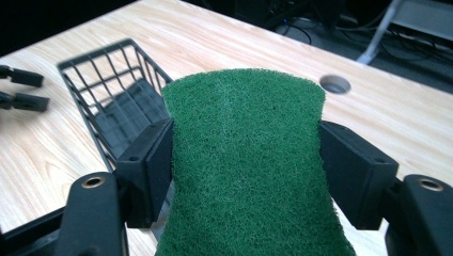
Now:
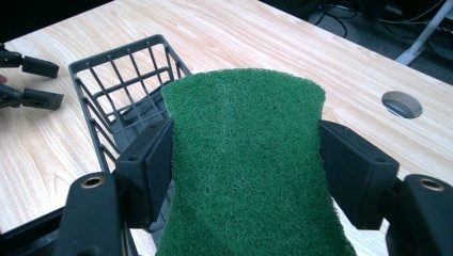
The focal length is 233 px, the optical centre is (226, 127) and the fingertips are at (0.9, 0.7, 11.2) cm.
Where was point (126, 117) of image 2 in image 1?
[108, 110]
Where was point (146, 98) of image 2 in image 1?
[123, 93]
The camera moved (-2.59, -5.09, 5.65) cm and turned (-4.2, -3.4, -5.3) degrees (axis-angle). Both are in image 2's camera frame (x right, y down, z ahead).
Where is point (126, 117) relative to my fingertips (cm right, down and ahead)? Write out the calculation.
In image 1: (108, 110)
Lens distortion: small
Corrected for the turn = (108, 110) rotated by (4.2, 3.4, 5.3) degrees = (127, 83)
Parallax in y = 83 - 117 = -34 px
Pixels from centre = 83 - 127 = -44 px
Depth = (focal length × move down - pixels from centre × move ahead) / parallax = (233 × (-5.09) - (-44) × 5.65) / (-34) = (-1185.97 - (-248.6)) / (-34) = -937.37 / (-34) = 27.6 cm
Right of the camera = (x - centre x) × depth / focal length = (126 - 226) × 27.6 / 233 = -11.8 cm
Down from the camera = (y - centre y) × depth / focal length = (117 - 127) × 27.6 / 233 = -1.2 cm
Offset = (right, down, depth) - fingertips = (-11.8, -1.2, 27.6) - (0.9, 0.7, 11.2) = (-12.7, -1.9, 16.4) cm
Between the fingers? no
